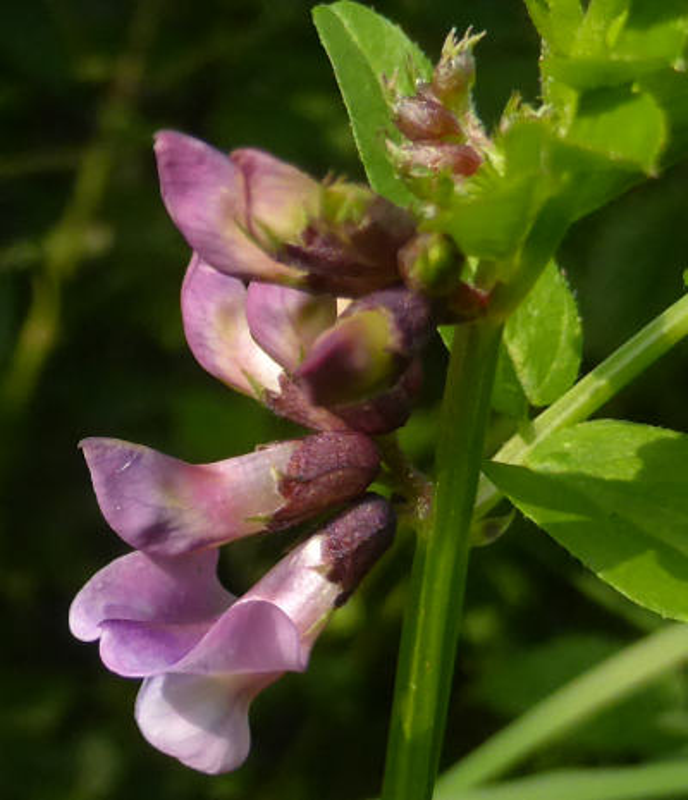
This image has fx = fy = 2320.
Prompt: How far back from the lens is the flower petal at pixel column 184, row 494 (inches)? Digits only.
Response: 4.3

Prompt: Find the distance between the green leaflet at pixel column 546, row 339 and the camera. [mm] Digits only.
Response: 123

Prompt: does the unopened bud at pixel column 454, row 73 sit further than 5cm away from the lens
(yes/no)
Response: yes

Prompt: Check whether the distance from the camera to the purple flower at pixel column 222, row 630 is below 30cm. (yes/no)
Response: yes

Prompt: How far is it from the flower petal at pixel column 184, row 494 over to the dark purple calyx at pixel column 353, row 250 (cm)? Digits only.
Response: 1.6

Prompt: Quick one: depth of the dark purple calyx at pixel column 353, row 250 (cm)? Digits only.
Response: 10.2

